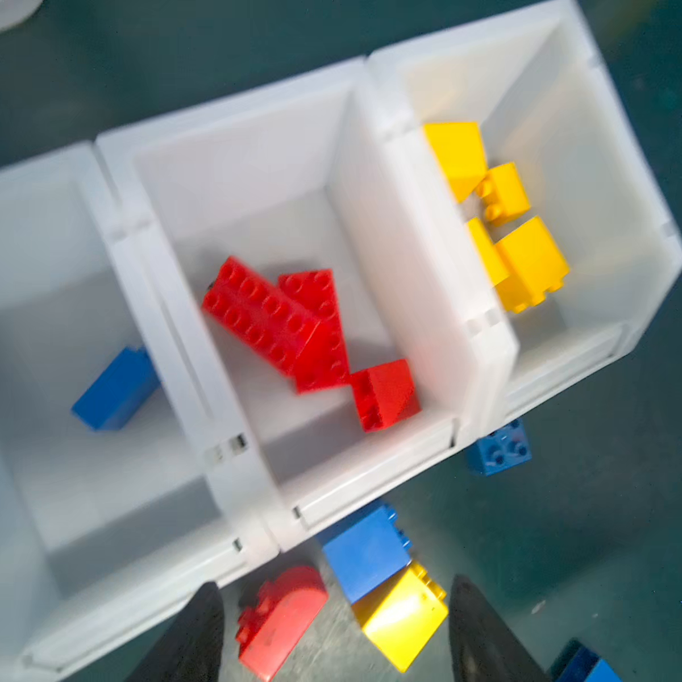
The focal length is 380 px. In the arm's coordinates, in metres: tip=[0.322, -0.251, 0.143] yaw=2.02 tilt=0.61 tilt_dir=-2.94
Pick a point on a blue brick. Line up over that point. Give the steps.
Blue brick: at (365, 548)
Where the gripper would land: (299, 501)
Offset right in the picture ≈ 0.035 m
Offset up in the picture ≈ -0.026 m
Picture right, in the arm's axes = (cos(yaw), sin(yaw)) = (cos(2.02), sin(2.02)) = (-0.434, 0.901)
Picture up, in the arm's axes = (-sin(yaw), cos(yaw)) = (-0.901, -0.434)
Move = offset right · picture right + offset up · picture up = 0.035 · (-0.434, 0.901) + (-0.026) · (-0.901, -0.434) = (0.008, 0.043) m
Goal = tip + move = (0.322, -0.251) + (0.008, 0.043) = (0.330, -0.208) m
Distance to move = √(0.008² + 0.043²) = 0.044 m
Lined up before the move (within 0.02 m)? 0.044 ≥ 0.02, so no
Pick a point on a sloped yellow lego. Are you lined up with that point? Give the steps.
Sloped yellow lego: at (528, 249)
Where the gripper would land: (299, 501)
Offset right in the picture ≈ 0.138 m
Offset up in the picture ≈ 0.129 m
Picture right, in the arm's axes = (cos(yaw), sin(yaw)) = (cos(2.02), sin(2.02)) = (-0.434, 0.901)
Picture up, in the arm's axes = (-sin(yaw), cos(yaw)) = (-0.901, -0.434)
Move = offset right · picture right + offset up · picture up = 0.138 · (-0.434, 0.901) + 0.129 · (-0.901, -0.434) = (-0.176, 0.068) m
Goal = tip + move = (0.322, -0.251) + (-0.176, 0.068) = (0.146, -0.183) m
Distance to move = √((-0.176)² + 0.068²) = 0.189 m
Lined up (within 0.02 m)? 0.189 ≥ 0.02, so no
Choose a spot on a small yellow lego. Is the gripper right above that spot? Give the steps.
Small yellow lego: at (502, 192)
Where the gripper would land: (299, 501)
Offset right in the picture ≈ 0.132 m
Offset up in the picture ≈ 0.171 m
Picture right, in the arm's axes = (cos(yaw), sin(yaw)) = (cos(2.02), sin(2.02)) = (-0.434, 0.901)
Picture up, in the arm's axes = (-sin(yaw), cos(yaw)) = (-0.901, -0.434)
Move = offset right · picture right + offset up · picture up = 0.132 · (-0.434, 0.901) + 0.171 · (-0.901, -0.434) = (-0.211, 0.045) m
Goal = tip + move = (0.322, -0.251) + (-0.211, 0.045) = (0.111, -0.206) m
Distance to move = √((-0.211)² + 0.045²) = 0.216 m
Lined up (within 0.02 m)? 0.216 ≥ 0.02, so no
